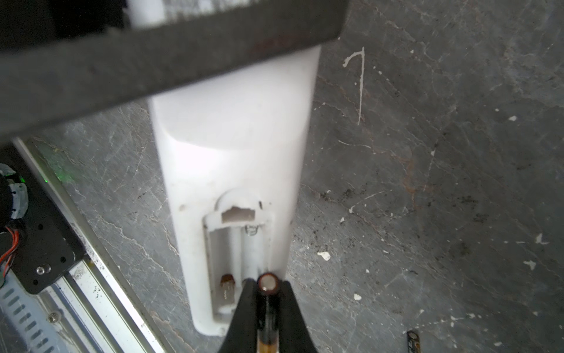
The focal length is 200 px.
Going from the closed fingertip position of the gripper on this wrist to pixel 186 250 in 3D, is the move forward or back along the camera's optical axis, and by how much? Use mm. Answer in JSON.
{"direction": "back", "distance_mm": 20}

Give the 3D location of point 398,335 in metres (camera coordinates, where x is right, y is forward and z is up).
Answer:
(0.132, 0.203, -0.152)

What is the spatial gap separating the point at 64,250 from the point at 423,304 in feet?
1.238

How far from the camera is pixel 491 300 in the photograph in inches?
7.73

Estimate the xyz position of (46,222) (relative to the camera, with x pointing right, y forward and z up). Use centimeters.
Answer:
(-23.9, 21.0, -4.5)

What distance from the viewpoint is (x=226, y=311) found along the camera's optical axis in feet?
0.316

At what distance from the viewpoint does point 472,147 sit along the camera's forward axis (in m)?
0.191

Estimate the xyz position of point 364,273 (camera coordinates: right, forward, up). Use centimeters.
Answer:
(9.7, 20.2, -9.2)

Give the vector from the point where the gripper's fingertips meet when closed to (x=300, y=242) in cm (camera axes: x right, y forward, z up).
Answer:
(3.2, 10.9, -1.2)

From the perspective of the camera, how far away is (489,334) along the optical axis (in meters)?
0.198

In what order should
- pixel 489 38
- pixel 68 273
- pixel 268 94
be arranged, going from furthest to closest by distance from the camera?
pixel 68 273
pixel 489 38
pixel 268 94

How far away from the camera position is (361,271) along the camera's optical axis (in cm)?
20.2

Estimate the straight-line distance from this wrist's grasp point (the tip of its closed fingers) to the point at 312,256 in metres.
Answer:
0.121

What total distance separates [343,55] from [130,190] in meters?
0.256

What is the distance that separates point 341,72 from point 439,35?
0.097 m

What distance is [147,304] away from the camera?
0.216m

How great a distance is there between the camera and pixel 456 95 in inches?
7.47

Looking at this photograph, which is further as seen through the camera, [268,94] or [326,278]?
[326,278]

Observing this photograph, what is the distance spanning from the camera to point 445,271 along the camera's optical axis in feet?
0.647

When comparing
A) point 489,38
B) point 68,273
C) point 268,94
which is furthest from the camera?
point 68,273

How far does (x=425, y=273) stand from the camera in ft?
0.651

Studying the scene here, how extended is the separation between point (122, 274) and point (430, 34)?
39.0cm

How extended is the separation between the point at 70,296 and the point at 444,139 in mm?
427

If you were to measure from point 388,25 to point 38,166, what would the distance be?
15.47 inches

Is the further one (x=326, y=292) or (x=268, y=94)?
(x=326, y=292)

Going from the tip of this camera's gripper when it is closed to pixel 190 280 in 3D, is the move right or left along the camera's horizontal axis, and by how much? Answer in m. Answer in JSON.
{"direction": "left", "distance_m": 0.032}

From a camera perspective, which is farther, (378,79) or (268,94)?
(378,79)
